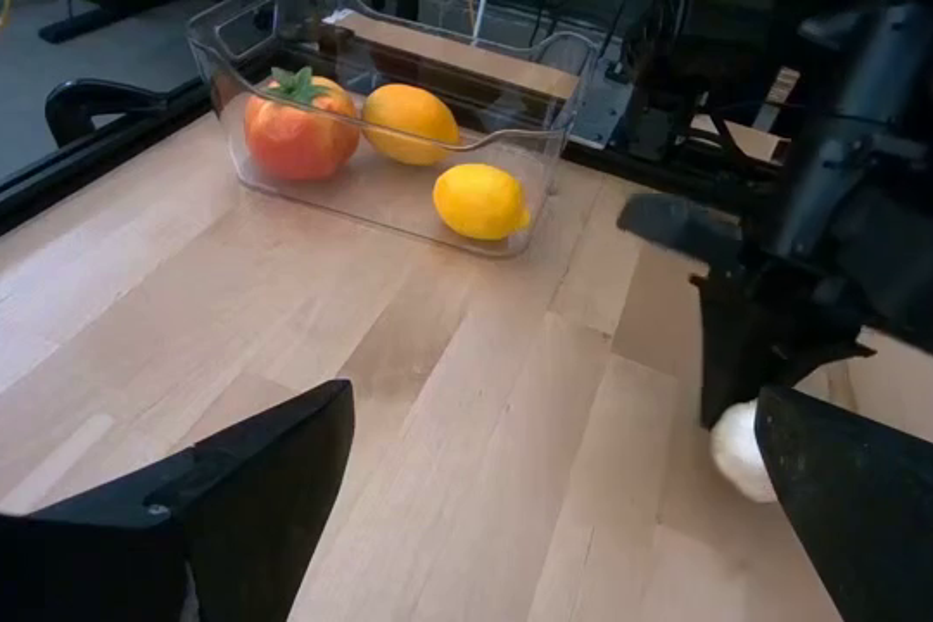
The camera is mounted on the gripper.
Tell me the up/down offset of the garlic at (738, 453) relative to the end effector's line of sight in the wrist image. 98 mm down
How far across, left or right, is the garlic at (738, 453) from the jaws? 108 mm to the right
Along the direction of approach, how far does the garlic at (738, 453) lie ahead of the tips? approx. 133 mm
